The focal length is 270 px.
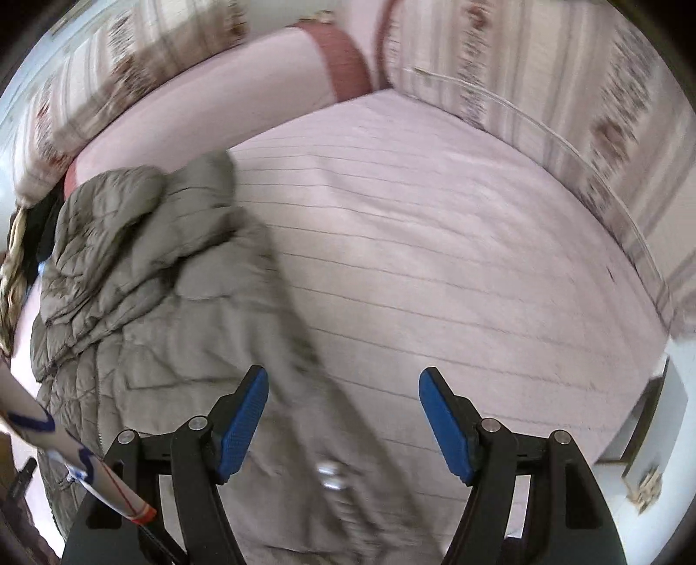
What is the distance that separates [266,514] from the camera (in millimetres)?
122

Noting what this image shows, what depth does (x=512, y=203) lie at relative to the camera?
0.844ft

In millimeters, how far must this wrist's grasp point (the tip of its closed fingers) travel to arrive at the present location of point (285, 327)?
67

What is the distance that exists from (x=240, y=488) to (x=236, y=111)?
600mm

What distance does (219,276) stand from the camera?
8.53 inches

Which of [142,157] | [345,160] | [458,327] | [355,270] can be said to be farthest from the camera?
[142,157]

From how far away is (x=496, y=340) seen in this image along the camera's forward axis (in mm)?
190

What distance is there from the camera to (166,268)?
23.8 centimetres

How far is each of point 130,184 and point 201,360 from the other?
25.8cm

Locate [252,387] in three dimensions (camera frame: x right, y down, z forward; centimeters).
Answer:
(-3.4, 3.2, 9.2)

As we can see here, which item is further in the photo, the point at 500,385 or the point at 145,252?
the point at 145,252

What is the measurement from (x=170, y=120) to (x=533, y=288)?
66.1 centimetres

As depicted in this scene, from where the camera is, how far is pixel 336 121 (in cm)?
41.5

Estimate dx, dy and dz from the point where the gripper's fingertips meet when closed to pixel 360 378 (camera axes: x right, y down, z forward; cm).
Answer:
(1.2, 2.4, 6.9)

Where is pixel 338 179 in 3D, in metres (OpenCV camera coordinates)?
(-0.007, -0.154, 0.318)

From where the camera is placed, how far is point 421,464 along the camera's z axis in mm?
159

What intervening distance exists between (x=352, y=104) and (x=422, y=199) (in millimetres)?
354

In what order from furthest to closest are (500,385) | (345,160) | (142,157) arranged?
1. (142,157)
2. (345,160)
3. (500,385)

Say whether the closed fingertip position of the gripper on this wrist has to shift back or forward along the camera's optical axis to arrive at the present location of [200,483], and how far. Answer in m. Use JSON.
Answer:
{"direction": "back", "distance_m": 0.082}

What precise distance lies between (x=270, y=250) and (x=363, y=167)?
18.1cm

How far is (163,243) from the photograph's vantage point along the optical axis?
22.9 centimetres

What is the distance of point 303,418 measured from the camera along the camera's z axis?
15.5 centimetres

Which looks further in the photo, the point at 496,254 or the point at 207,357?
the point at 496,254

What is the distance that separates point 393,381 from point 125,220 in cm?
31.7

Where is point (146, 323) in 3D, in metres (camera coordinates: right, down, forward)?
(-0.198, 0.024, 0.216)

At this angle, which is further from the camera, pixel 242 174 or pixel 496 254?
pixel 242 174

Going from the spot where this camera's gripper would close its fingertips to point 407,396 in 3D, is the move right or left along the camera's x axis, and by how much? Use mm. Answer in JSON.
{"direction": "right", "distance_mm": 46}
